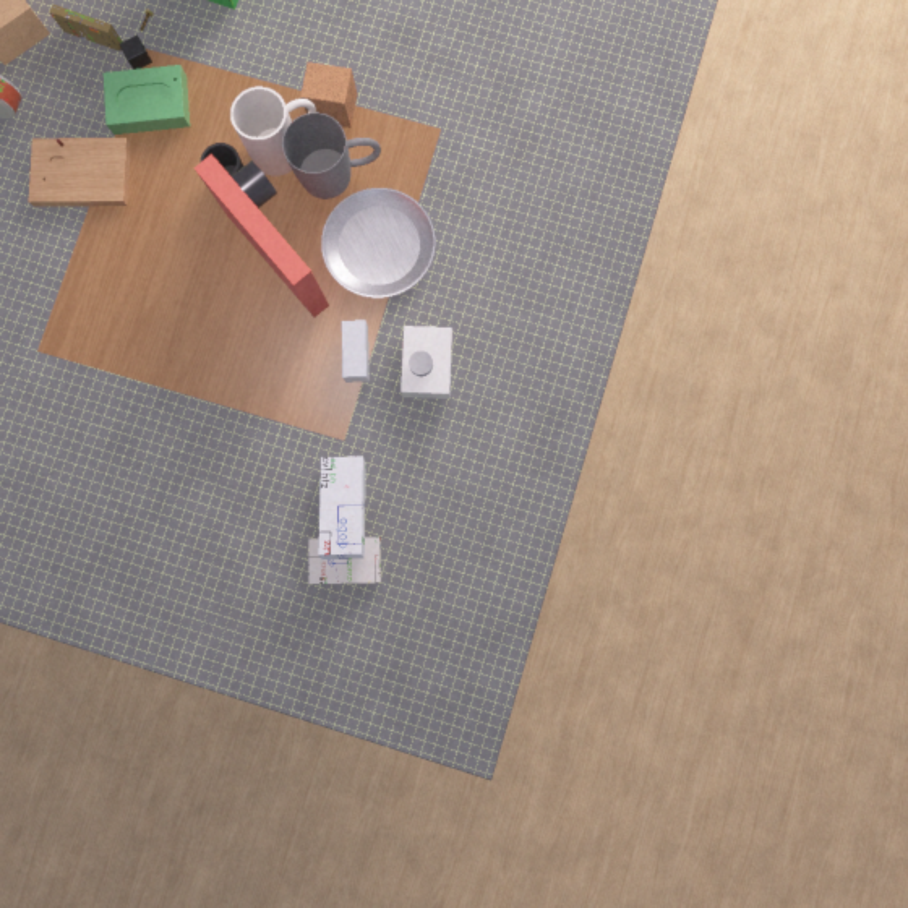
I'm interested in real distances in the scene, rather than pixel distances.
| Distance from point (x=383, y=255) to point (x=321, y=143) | 0.177 m |
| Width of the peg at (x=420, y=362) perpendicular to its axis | 0.032 m |
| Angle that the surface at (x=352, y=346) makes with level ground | 0 degrees |
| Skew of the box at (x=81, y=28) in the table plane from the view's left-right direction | 20 degrees |
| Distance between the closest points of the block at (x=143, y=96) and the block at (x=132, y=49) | 0.014 m |
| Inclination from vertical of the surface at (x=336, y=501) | 79 degrees |
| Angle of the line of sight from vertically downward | 7 degrees |
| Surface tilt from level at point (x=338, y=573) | 0 degrees |
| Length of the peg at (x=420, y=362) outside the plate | 0.014 m |
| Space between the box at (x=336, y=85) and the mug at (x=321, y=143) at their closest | 0.034 m |
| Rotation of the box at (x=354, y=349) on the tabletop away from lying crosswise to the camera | 88 degrees |
